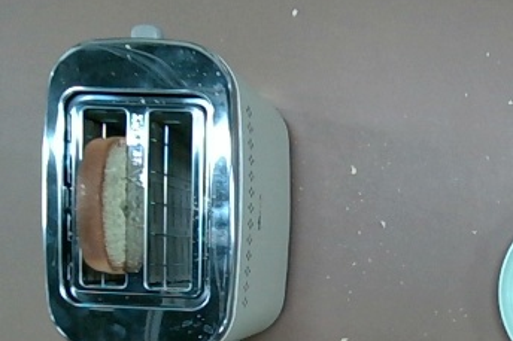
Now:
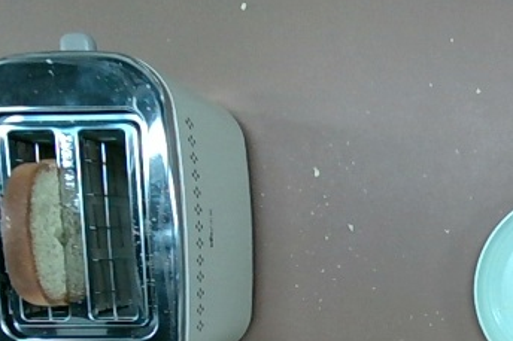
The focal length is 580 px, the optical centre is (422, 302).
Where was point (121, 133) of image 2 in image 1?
[188, 116]
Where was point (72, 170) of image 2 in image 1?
[140, 147]
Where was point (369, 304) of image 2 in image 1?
[396, 298]
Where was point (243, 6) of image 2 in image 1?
[294, 13]
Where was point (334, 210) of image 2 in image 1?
[368, 207]
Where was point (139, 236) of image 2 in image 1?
[198, 211]
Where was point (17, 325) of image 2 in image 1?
[74, 290]
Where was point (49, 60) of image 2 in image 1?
[128, 45]
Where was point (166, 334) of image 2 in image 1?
[216, 305]
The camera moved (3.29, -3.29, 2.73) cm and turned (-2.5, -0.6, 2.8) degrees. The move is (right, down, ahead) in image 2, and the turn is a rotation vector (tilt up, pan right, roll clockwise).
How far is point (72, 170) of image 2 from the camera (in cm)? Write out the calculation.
Match in image 1: (140, 147)
Lens distortion: small
With the camera's turn undone = (140, 147) rotated by (2.5, 0.6, -2.8) degrees = (136, 134)
Shift in x = 136 - 72 = 64 px
Pixels from centre = 136 - 422 = -286 px
Depth = (focal length · move right - pixels from centre · move ahead) / shift = (580 · 3.29 - (-286) · 2.73) / 64 = (1908.2 - (-780.78)) / 64 = 2688.98 / 64 = 42.0 cm
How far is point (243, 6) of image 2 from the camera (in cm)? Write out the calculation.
Match in image 1: (294, 13)
Lens distortion: small
With the camera's turn undone = (294, 13) rotated by (2.5, 0.6, -2.8) degrees = (283, -12)
Shift in x = 283 - 243 = 40 px
Pixels from centre = 283 - 422 = -139 px
Depth = (focal length · move right - pixels from centre · move ahead) / shift = (580 · 3.29 - (-139) · 2.73) / 40 = (1908.2 - (-379.47)) / 40 = 2287.67 / 40 = 57.2 cm
